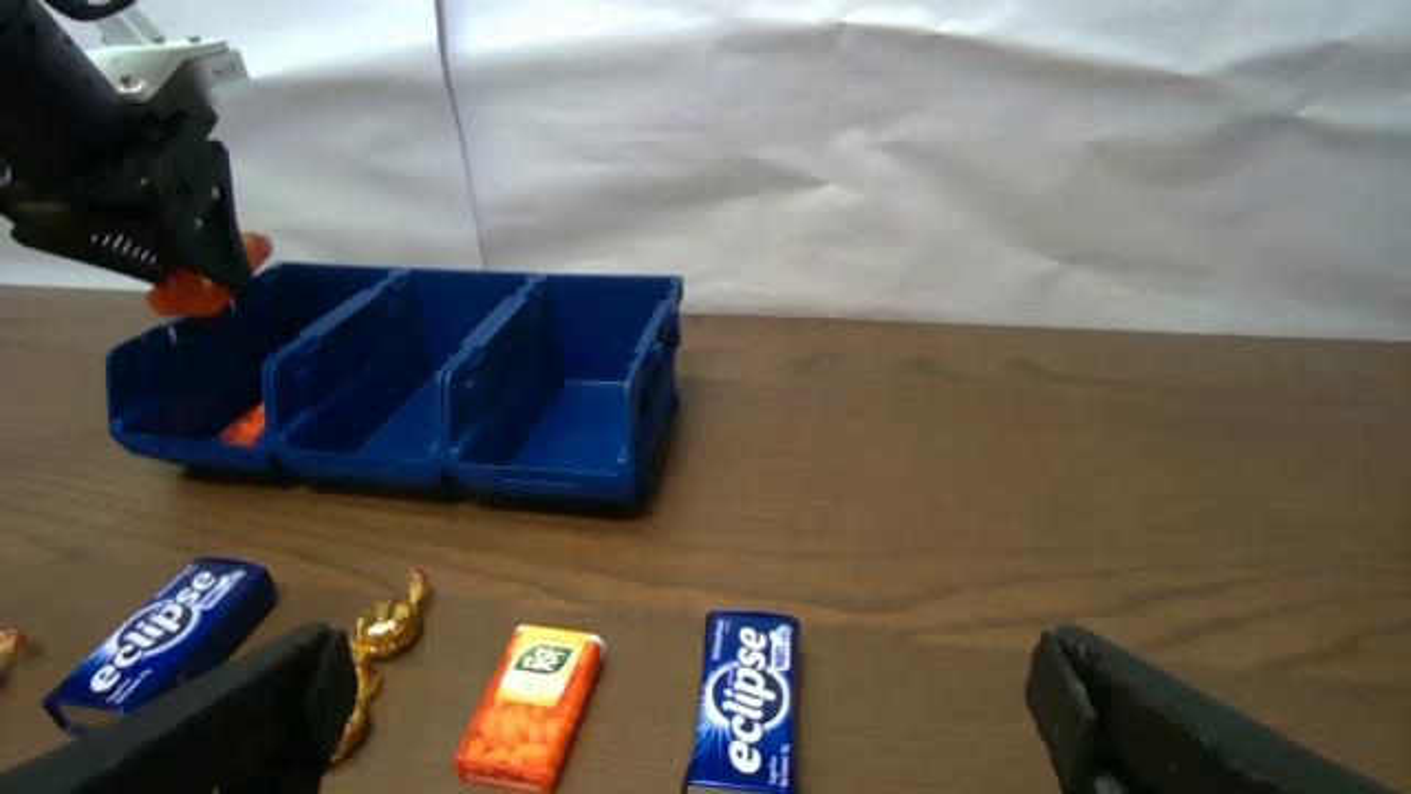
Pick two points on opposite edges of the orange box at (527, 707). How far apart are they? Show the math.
Physical size ≈ 3.8 cm
Endpoints: (487, 692), (578, 726)
Size in pixels = √((578 - 487)² + (726 - 692)²) = 97 px
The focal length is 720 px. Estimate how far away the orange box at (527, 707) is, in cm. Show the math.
Depth = focal length × physical size / size in pixels = 720 × 3.8 / 97 = 28.2 cm
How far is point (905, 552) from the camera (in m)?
0.364
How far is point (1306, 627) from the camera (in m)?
0.317
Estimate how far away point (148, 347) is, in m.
0.412
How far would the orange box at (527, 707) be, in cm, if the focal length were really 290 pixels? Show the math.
Depth = focal length × physical size / size in pixels = 290 × 3.8 / 97 = 11.4 cm
